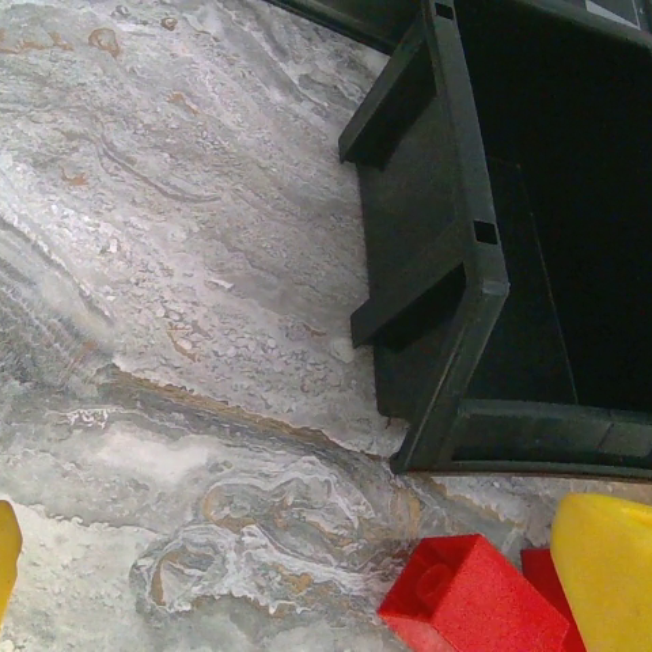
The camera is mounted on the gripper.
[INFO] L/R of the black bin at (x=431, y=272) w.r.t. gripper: right
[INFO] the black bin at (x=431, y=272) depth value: 15.8cm
